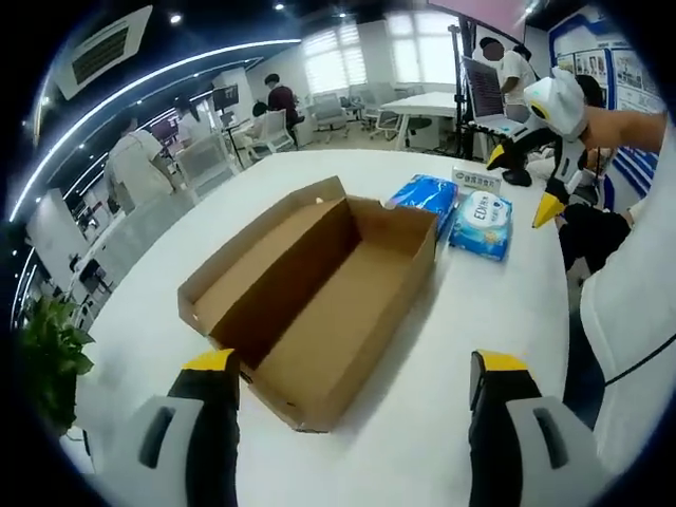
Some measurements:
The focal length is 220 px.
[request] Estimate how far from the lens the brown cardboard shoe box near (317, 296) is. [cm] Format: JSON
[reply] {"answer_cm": 33.4}
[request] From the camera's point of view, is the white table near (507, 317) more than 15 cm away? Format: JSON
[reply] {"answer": true}
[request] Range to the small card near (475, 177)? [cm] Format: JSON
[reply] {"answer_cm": 41.4}
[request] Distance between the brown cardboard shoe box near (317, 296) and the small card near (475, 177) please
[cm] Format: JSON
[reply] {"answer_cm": 41.0}
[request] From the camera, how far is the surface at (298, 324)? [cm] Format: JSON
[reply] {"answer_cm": 30.3}
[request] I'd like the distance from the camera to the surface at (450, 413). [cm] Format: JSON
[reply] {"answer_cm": 18.2}
